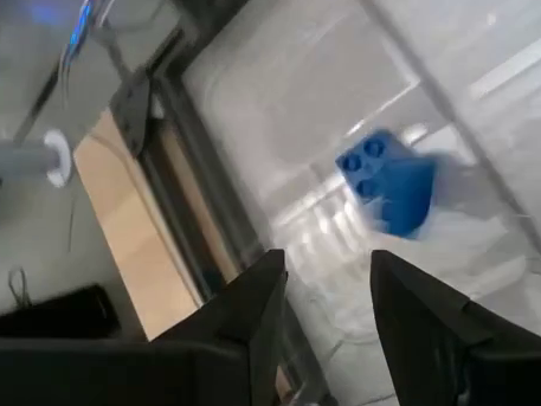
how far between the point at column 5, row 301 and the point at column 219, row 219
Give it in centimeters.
301.3 centimeters
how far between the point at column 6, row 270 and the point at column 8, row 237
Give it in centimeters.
25.0 centimeters
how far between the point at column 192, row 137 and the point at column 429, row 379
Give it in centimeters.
27.5 centimeters
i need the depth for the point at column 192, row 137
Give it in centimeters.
31.2 centimeters
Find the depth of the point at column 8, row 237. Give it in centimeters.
253.1 centimeters
